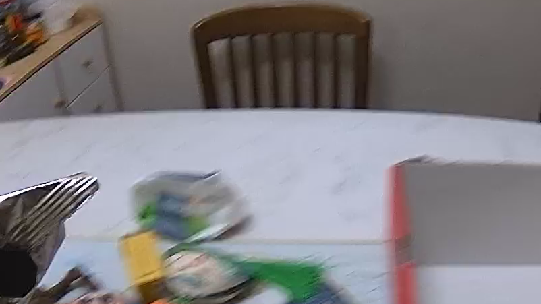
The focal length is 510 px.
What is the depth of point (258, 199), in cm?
56.1
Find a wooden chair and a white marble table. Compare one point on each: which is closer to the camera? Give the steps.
Wooden chair: at (282, 58), depth ≈ 127.9 cm
White marble table: at (251, 149), depth ≈ 65.0 cm
Depths: 65.0 < 127.9
Answer: white marble table
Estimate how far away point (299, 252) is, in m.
0.486
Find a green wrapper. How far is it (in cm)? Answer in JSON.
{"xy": [285, 274], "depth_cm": 45.6}
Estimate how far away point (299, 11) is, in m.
1.174
